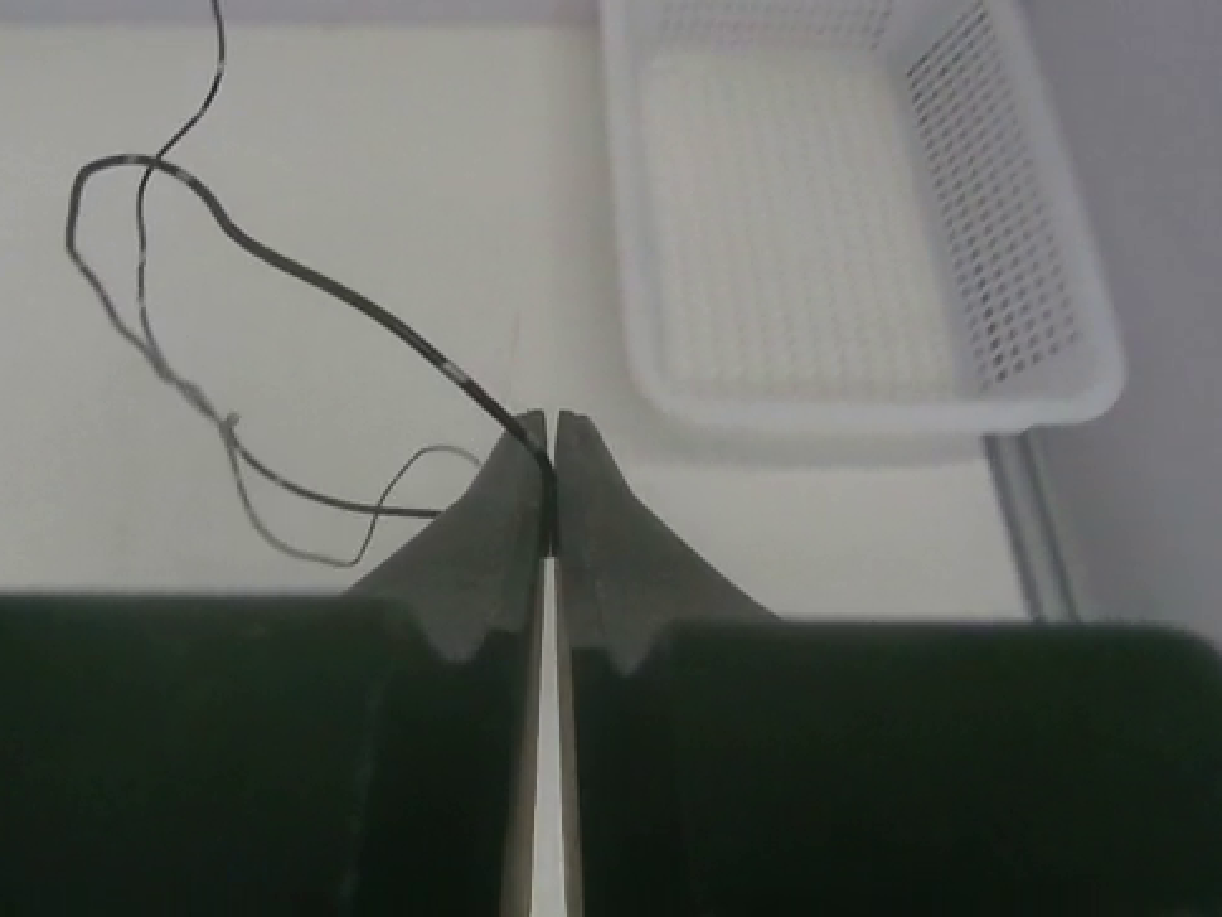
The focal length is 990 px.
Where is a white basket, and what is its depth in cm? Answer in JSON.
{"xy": [855, 240], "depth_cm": 66.1}
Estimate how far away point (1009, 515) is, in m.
0.592
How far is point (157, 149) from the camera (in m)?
0.652
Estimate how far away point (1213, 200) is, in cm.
50.2
